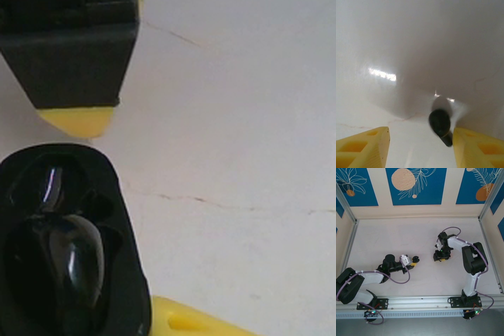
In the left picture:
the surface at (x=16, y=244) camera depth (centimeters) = 7.8
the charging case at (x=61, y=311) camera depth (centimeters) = 7.2
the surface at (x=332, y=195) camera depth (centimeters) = 26.8
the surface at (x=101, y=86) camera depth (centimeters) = 23.6
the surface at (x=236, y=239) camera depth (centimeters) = 25.0
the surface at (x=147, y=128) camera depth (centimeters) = 29.9
